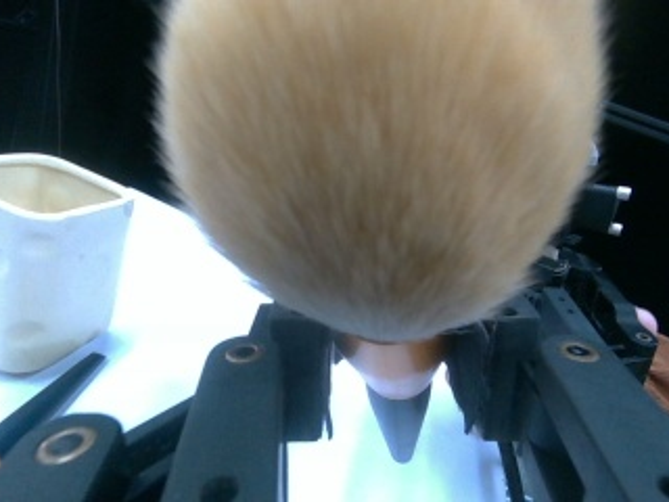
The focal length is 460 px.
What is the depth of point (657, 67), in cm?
82.8
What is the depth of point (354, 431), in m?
0.33
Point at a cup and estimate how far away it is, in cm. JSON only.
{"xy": [28, 214], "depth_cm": 22.8}
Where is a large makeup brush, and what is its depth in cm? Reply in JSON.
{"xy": [377, 124], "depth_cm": 4.6}
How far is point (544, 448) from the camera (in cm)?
7.1
